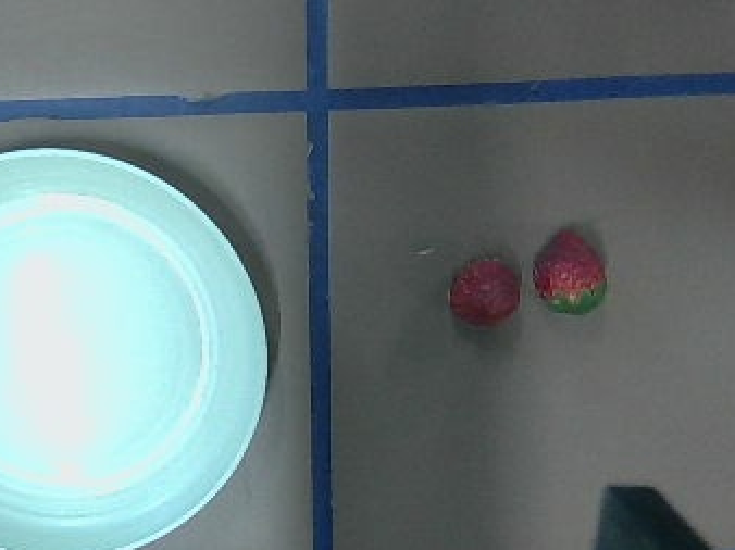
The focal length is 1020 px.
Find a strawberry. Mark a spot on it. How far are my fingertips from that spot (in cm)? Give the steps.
Where the fingertips would meet: at (291, 521), depth ~ 15.9 cm
Strawberry: at (570, 272), depth ~ 45.5 cm
Forward = object depth - fingertip depth = 45.5 - 15.9 = 29.6 cm
Right of the fingertips ~ 14.6 cm
Down from the fingertips ~ -3.9 cm
Straight-line distance = sqrt(forward**2 + right**2 + down**2) = sqrt(29.6**2 + 14.6**2 + (-3.9)**2) = 33.2 cm
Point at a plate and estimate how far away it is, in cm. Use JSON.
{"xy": [57, 344], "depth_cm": 48.6}
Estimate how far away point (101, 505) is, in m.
0.499
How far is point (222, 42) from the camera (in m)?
0.464
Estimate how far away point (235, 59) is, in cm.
46.5
